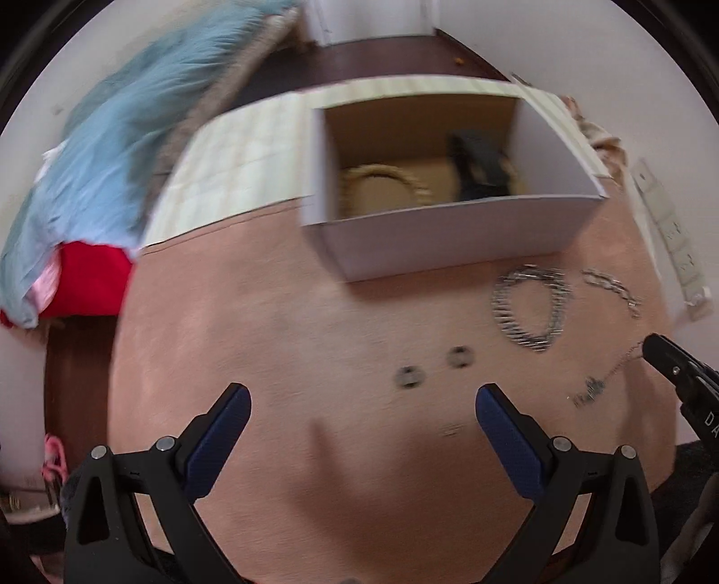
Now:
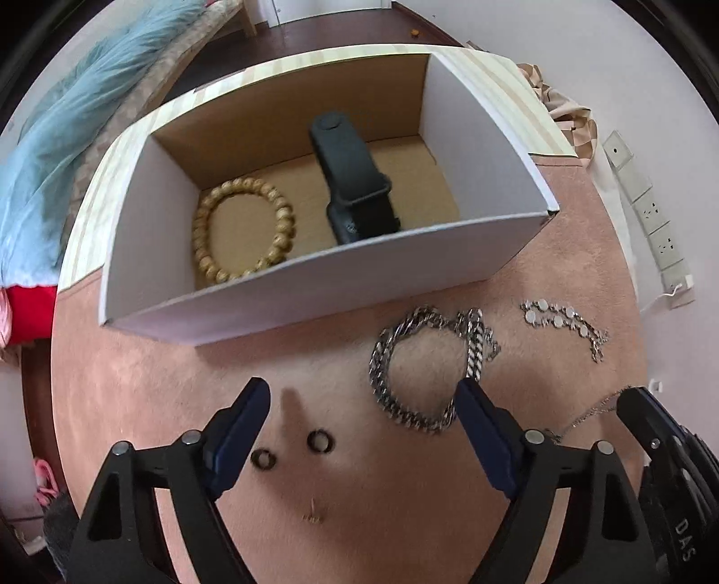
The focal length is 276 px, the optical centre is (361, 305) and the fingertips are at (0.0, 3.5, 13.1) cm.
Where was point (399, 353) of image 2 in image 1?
[511, 293]
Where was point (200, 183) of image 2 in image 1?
[342, 162]
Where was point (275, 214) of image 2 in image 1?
[415, 192]
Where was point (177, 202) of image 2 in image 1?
[332, 169]
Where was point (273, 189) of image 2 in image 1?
[410, 175]
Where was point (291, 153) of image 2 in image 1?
[418, 152]
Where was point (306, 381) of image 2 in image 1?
[446, 311]
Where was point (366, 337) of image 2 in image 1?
[488, 281]
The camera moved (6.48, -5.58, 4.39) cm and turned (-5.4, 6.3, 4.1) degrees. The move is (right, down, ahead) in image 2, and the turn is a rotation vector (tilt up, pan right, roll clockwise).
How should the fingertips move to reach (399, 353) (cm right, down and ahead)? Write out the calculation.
Match in image 1: (511, 293)
Lens distortion: large, but it has little effect on this depth
Corrected for the turn = (511, 293) rotated by (5.4, -6.3, -4.1) degrees = (473, 259)
Parallax in y = 259 − 353 = -94 px
Pixels from centre = 259 − 305 = -46 px
Depth = (focal length × move down − pixels from centre × move ahead) ÷ parallax = (276 × (-5.58) − (-46) × 4.39) ÷ (-94) = (-1540.08 − (-201.94)) ÷ (-94) = -1338.14 ÷ (-94) = 14.2 cm
Right of the camera = (x − centre x) × depth ÷ focal length = (399 − 361) × 14.2 ÷ 276 = 2.0 cm
Down from the camera = (y − centre y) × depth ÷ focal length = (353 − 305) × 14.2 ÷ 276 = 2.5 cm
Offset = (right, down, depth) − fingertips = (2.0, 2.5, 14.2) − (0.0, 3.5, 13.1) = (2.0, -1.0, 1.1) cm
If I closed now, would that point be between the fingertips? maybe
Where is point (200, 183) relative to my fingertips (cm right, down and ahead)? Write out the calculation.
Match in image 1: (342, 162)
Lens distortion: too large to triangulate
Estimated depth ≈ 16.1 cm
Right of the camera ≈ -11.7 cm
Down from the camera ≈ -8.8 cm
Offset = (right, down, depth) − fingertips = (-11.7, -8.8, 16.1) − (0.0, 3.5, 13.1) = (-11.7, -12.3, 3.0) cm
If I closed now, would that point be between the fingertips? no
